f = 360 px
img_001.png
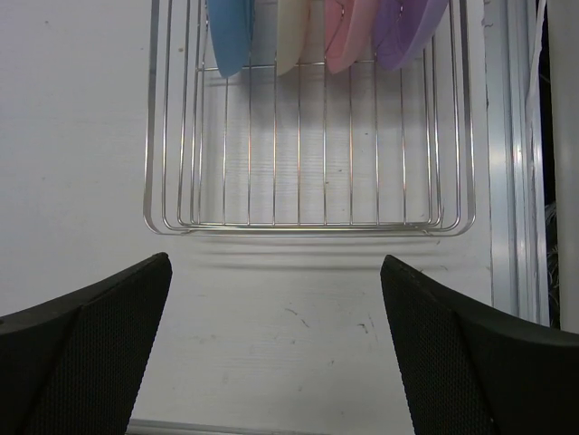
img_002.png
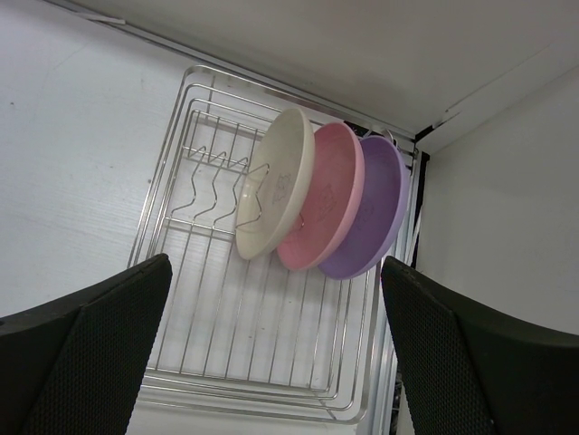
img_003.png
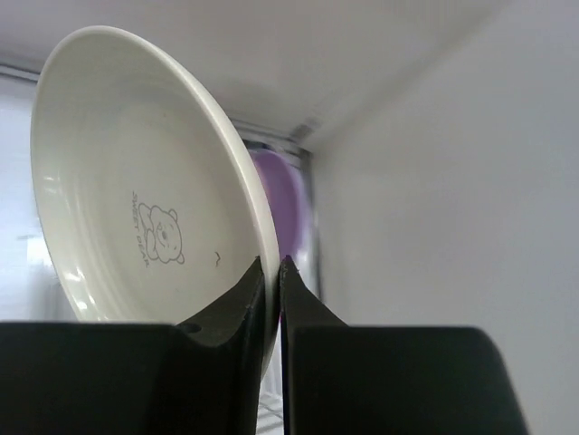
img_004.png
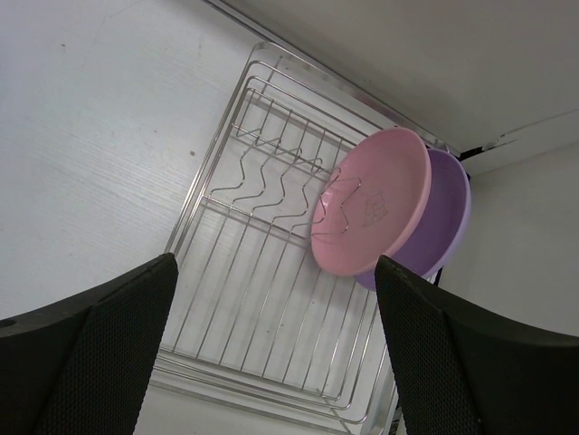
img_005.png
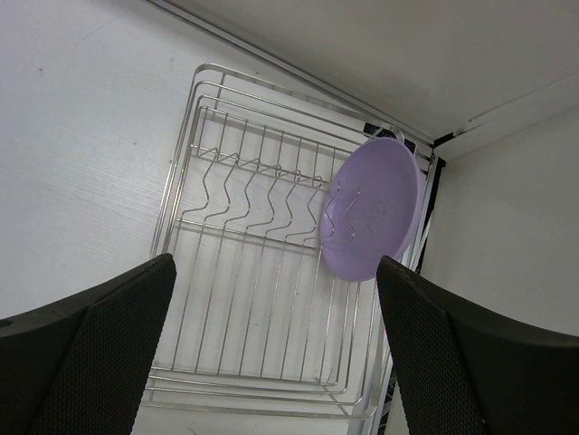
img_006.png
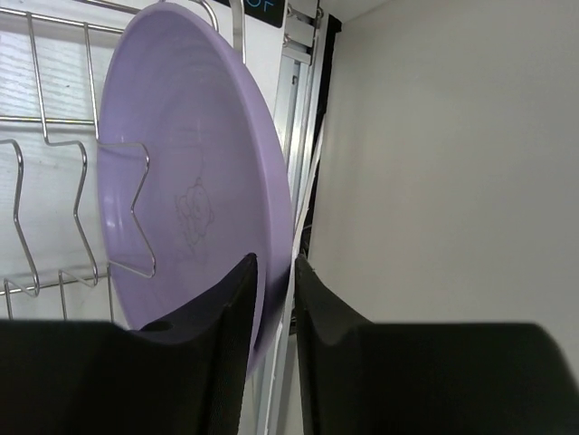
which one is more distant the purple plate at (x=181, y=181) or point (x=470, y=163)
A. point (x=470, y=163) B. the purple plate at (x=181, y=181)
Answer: A.
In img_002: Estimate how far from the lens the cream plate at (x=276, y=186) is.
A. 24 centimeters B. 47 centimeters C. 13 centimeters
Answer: B.
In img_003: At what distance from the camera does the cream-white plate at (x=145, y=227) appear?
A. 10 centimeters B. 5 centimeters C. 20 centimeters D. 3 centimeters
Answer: C.
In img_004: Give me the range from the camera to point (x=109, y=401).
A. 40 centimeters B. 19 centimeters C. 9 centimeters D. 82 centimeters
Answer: C.
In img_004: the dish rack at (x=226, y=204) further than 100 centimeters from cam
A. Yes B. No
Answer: B.
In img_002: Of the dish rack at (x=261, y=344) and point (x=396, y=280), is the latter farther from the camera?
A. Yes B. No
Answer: B.
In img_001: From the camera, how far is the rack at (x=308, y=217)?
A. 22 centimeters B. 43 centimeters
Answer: B.
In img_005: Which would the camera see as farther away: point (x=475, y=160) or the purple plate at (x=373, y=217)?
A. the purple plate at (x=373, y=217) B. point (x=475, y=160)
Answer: B.
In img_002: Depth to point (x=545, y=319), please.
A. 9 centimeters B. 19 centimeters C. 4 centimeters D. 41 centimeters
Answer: D.
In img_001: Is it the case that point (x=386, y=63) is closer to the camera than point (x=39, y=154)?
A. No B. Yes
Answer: B.
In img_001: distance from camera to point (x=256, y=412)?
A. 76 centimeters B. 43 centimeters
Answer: B.
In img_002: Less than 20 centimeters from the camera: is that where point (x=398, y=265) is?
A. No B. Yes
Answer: B.
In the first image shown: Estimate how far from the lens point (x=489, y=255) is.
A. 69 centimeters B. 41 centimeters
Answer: B.
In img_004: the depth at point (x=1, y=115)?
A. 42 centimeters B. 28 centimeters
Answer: A.
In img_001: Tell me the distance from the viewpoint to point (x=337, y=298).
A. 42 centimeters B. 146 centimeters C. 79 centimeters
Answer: A.
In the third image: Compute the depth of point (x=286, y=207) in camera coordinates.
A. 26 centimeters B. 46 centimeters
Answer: B.
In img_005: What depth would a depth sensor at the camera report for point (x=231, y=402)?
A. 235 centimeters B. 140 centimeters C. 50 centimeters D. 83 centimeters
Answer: C.
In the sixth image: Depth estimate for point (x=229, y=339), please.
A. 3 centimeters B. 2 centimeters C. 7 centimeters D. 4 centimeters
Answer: C.
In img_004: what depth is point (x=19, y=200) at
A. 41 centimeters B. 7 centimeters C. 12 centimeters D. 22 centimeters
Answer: A.
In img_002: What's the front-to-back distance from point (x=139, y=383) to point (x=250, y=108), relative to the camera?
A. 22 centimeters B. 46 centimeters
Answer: B.
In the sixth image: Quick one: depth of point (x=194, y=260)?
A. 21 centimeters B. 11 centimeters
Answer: A.
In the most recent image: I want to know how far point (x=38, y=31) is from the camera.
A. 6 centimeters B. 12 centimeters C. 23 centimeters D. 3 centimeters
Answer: C.
